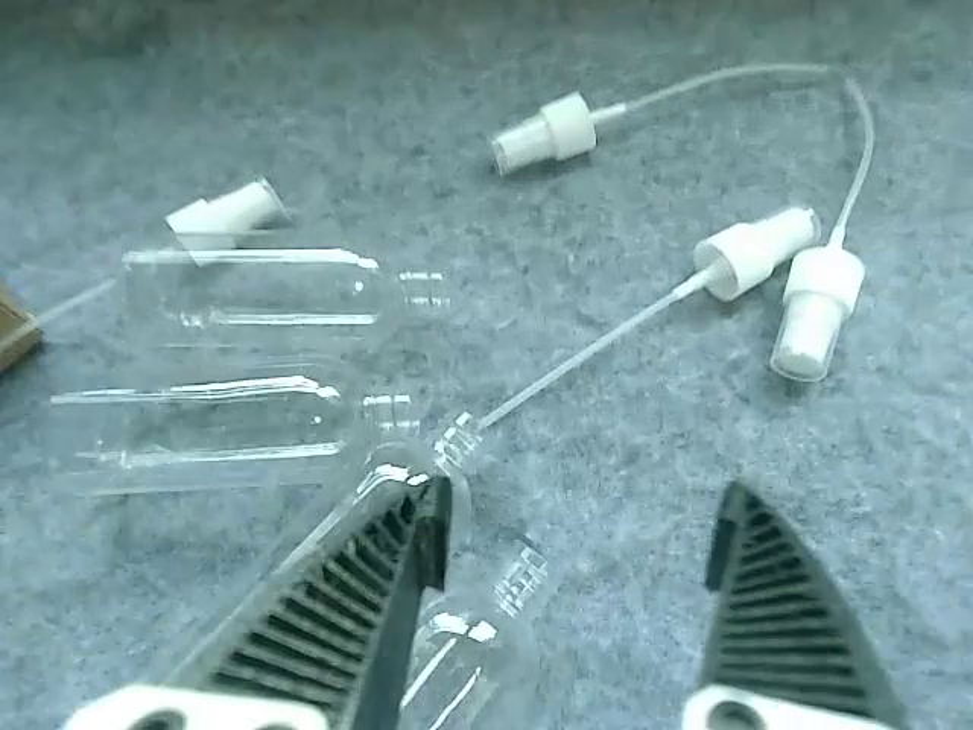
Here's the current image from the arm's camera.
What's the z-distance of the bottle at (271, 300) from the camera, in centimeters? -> 26.5 centimeters.
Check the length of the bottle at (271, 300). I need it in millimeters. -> 130 millimeters.
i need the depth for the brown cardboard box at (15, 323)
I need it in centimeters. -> 25.0 centimeters.
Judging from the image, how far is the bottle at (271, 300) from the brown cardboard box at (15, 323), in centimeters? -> 9.0 centimeters.
